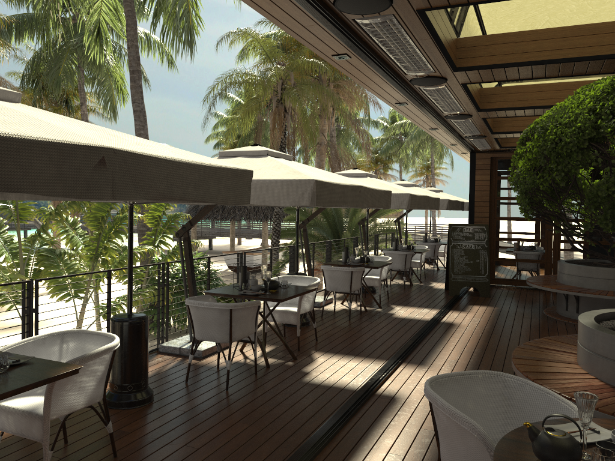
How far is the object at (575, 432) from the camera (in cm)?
212.6
